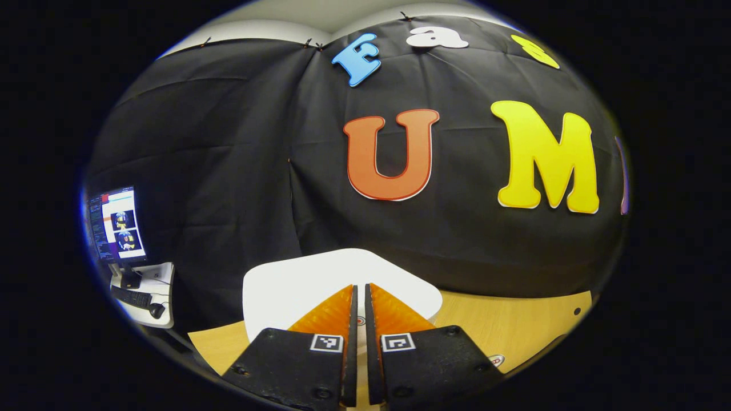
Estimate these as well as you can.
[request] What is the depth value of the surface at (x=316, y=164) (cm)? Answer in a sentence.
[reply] Measured from the camera, the surface at (x=316, y=164) is 63.2 cm away.
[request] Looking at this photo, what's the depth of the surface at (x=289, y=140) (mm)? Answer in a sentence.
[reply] The camera is separated from the surface at (x=289, y=140) by 679 mm.
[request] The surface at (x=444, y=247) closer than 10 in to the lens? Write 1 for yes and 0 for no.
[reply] 0
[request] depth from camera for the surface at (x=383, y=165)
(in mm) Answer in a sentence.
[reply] The distance between the lens and the surface at (x=383, y=165) is 510 mm.
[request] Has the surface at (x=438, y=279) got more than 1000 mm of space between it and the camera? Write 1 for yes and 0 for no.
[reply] 0
